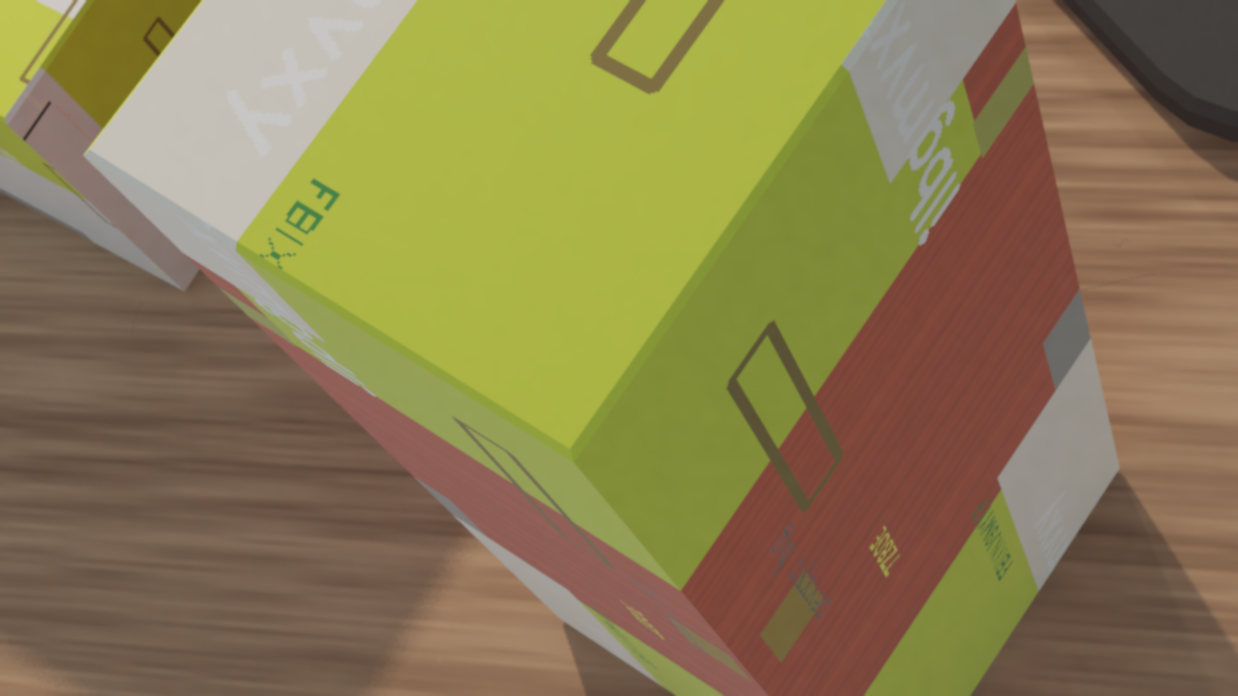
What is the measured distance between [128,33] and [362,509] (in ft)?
0.309

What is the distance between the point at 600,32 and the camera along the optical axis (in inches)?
9.73

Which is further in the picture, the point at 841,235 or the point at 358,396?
the point at 358,396

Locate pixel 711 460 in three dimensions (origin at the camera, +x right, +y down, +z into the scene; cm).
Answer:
(1.0, 1.2, 25.9)

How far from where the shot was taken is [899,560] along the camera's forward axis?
331 mm

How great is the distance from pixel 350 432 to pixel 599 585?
0.133m

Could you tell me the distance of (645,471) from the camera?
246mm

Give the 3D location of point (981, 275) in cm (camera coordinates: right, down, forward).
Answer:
(4.5, -0.9, 30.1)

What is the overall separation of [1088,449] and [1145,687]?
0.135 feet

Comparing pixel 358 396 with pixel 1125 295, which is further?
pixel 1125 295

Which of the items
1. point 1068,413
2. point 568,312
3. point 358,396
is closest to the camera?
point 568,312

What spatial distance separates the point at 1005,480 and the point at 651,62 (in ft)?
0.429

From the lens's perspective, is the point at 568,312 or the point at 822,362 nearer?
the point at 568,312

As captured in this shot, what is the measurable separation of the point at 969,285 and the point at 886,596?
0.055 metres

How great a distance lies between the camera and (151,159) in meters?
0.256

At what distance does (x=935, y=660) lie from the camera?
37.1cm

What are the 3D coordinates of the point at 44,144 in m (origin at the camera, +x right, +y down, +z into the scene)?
(-0.097, -0.035, 0.414)

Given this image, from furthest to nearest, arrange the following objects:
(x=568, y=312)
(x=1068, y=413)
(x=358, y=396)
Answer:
(x=1068, y=413), (x=358, y=396), (x=568, y=312)

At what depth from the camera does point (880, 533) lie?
1.044ft

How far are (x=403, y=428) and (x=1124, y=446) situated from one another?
0.154 m

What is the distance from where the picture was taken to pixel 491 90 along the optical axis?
0.814ft

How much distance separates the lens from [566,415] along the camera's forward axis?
0.762ft

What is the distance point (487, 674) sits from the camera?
1.386 ft
